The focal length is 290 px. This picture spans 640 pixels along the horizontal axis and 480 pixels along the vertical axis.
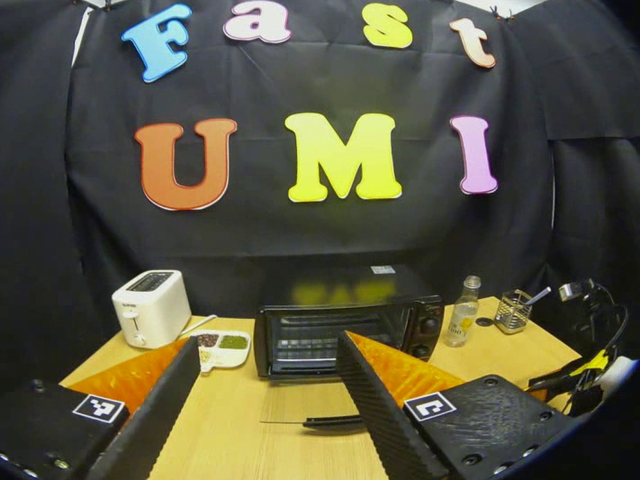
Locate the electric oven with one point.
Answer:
(347, 327)

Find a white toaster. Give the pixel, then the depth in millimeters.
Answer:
(151, 307), 484 millimeters

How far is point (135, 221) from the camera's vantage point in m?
0.67

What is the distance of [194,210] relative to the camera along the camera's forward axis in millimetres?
713

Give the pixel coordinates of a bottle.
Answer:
(464, 312)

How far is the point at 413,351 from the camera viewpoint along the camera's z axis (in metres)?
0.47

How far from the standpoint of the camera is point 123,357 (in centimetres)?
45.6

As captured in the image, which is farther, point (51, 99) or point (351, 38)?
point (351, 38)

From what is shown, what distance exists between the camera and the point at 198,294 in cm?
74.6

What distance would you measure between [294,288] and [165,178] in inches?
19.57

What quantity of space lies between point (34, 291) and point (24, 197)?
0.28 metres

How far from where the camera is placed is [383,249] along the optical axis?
2.639 feet

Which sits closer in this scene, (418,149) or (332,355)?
(332,355)

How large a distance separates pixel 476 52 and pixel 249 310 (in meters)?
1.29

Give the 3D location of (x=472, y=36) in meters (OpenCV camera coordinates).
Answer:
(0.651, -0.846, 0.722)

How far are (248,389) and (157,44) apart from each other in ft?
3.59

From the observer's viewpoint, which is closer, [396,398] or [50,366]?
[396,398]

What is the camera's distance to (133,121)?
2.048 ft

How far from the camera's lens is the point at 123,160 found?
0.63 m

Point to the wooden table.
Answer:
[256,464]

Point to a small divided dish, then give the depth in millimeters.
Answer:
(222, 348), 546 millimeters

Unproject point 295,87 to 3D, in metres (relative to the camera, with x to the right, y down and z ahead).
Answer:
(-0.055, -0.500, 0.728)

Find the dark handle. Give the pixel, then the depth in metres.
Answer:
(332, 421), 0.359 metres
